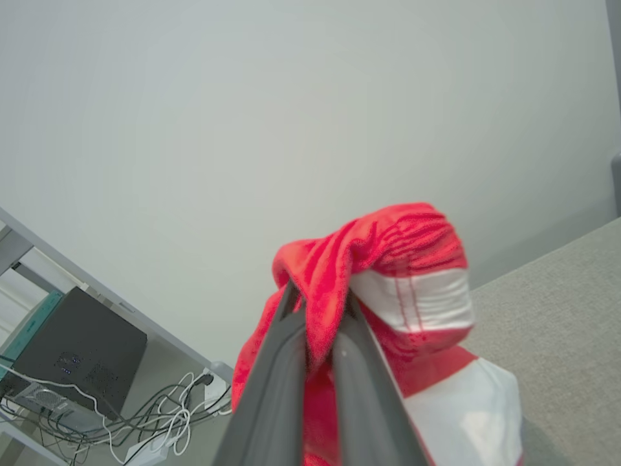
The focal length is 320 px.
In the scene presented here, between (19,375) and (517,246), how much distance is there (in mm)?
1680

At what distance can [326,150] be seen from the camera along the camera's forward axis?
1.699ft

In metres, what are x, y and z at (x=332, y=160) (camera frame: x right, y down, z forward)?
(0.037, -0.120, 0.527)

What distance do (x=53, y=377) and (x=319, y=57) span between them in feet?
5.105

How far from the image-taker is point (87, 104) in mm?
479

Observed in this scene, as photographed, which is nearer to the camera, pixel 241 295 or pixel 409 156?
pixel 409 156

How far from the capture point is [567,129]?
1.625 feet

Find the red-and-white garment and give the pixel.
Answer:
(390, 240)

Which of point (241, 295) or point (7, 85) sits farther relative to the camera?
point (241, 295)

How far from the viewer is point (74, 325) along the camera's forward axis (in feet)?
4.692

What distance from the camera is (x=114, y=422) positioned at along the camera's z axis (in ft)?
4.282

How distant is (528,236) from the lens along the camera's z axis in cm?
60.2

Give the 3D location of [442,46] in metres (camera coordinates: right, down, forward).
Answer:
(0.186, -0.262, 0.440)

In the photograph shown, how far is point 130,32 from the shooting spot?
433 mm

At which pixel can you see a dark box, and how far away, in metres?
(74,350), 1.372 metres

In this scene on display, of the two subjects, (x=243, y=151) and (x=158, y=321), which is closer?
(x=243, y=151)

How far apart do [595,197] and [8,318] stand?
3.119 meters

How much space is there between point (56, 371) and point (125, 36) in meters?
1.416

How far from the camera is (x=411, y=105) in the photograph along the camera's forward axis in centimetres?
48.1
